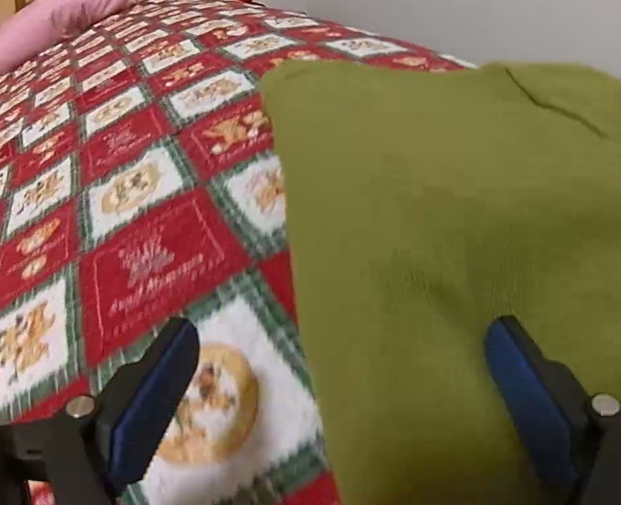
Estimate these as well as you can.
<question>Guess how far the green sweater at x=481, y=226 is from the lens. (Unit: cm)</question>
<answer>12.2 cm</answer>
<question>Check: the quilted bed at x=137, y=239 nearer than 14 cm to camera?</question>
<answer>No</answer>
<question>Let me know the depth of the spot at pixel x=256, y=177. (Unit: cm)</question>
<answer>23.3 cm</answer>
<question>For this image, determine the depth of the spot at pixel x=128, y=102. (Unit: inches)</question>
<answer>15.3 in</answer>
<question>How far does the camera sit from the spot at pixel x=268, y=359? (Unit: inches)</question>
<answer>5.8 in</answer>
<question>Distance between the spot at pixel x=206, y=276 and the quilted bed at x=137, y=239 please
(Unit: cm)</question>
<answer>6.1 cm</answer>
